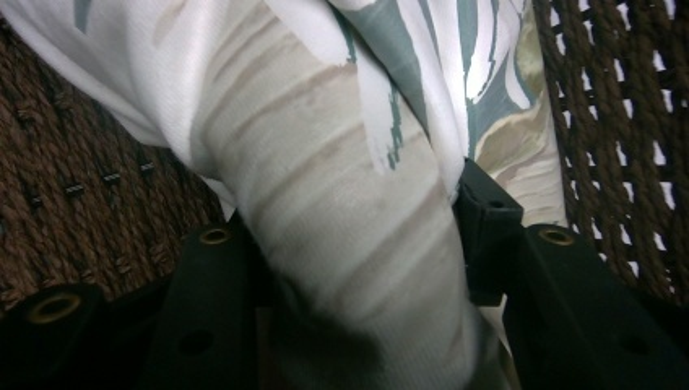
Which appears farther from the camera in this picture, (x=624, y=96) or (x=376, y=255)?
(x=624, y=96)

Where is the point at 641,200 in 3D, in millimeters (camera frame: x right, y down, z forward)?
(91, 2, 108)

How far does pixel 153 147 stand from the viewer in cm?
11.5

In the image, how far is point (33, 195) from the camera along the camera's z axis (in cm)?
10.6

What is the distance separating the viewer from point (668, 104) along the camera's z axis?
94 millimetres

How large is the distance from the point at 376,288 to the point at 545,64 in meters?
0.089

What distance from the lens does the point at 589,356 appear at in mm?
49

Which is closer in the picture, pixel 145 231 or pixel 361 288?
pixel 361 288

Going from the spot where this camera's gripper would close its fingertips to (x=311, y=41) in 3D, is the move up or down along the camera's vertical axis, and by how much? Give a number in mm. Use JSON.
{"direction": "up", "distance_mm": 25}

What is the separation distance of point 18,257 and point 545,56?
170mm

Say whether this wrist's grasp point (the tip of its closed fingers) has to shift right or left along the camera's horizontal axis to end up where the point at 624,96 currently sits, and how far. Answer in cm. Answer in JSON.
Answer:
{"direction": "right", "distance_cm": 7.7}

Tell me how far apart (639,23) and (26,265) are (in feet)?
0.616

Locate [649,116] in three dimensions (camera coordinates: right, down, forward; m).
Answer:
(0.085, -0.022, 0.098)

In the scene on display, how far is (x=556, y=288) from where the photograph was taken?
6.0cm

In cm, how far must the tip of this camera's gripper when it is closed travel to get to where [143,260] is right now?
7.6

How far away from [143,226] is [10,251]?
0.036 m

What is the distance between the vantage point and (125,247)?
0.113m

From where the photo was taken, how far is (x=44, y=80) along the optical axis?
107mm

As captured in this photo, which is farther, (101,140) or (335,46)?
(101,140)

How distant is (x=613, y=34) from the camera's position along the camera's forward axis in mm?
100

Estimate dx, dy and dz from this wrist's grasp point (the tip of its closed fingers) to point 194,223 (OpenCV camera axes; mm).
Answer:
(-55, 14, 11)

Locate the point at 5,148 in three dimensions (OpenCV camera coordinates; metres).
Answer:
(-0.101, -0.014, 0.105)

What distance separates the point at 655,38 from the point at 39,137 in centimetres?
17.6

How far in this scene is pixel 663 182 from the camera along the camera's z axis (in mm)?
100
